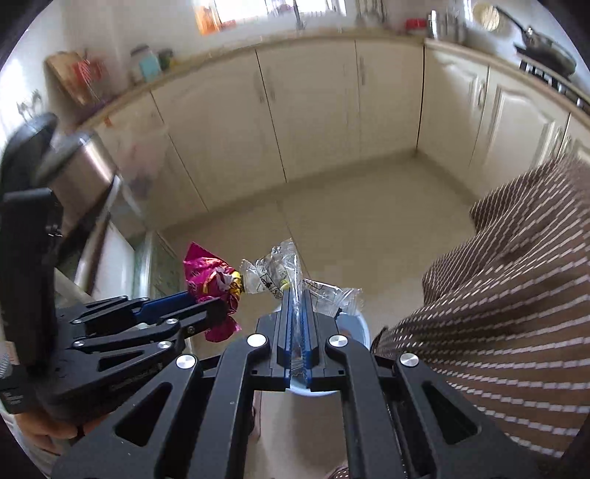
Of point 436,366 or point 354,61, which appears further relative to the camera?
point 354,61

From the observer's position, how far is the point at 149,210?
0.973m

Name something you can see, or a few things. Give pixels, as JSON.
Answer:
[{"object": "clear crinkled plastic wrapper", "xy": [273, 276]}]

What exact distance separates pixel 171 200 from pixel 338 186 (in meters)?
0.865

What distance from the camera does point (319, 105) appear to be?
0.876m

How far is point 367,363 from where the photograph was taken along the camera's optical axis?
63 mm

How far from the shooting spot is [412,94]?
91.8cm

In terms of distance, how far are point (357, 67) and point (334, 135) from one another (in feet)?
1.188

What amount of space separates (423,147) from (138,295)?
1.565 m

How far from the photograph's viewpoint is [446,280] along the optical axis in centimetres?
30.6

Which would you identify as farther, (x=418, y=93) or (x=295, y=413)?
(x=418, y=93)

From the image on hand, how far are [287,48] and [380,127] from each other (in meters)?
0.641

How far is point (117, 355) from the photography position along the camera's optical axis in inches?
2.73

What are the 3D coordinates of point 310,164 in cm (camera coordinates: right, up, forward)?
(8.4, 38.3, 110.4)

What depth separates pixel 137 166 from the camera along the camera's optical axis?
0.702 meters

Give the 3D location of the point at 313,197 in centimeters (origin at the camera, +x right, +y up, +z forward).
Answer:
(10.1, 22.3, 115.9)

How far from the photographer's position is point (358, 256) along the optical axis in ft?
2.941

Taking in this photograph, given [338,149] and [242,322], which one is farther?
[338,149]
